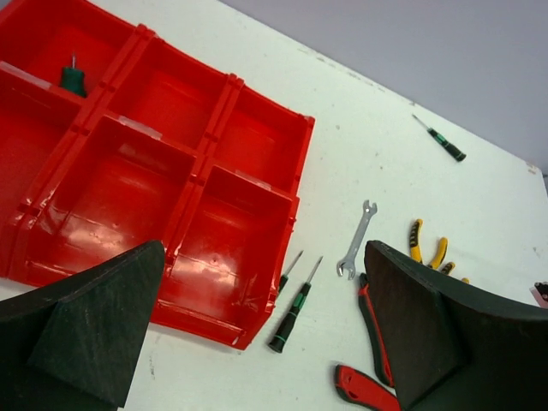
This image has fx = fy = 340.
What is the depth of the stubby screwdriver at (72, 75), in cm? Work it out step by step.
Actual size ≈ 2.5 cm
Opposite edges: (61, 77), (83, 74)
Apparent size = √((83 - 61)² + (77 - 74)²) = 22 px
Depth = focal length · actual size / apparent size = 340 · 2.5 / 22 = 38.6 cm
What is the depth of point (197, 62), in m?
0.457
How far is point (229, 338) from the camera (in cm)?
35.8
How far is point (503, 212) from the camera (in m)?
0.718
